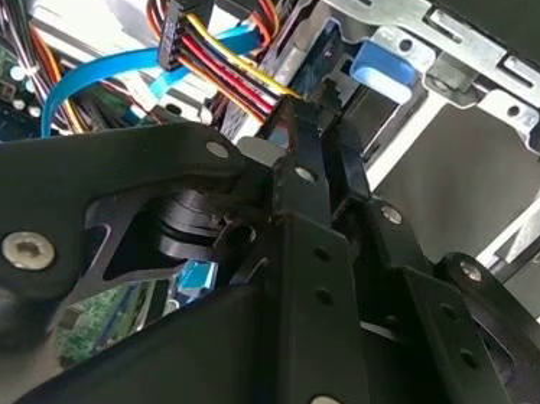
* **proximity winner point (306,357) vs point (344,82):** Point (306,357)
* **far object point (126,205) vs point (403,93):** Point (403,93)
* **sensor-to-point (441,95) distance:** 6.1 inches
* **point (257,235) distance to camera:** 4.2 inches
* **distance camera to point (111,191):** 3.4 inches
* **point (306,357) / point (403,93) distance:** 3.7 inches
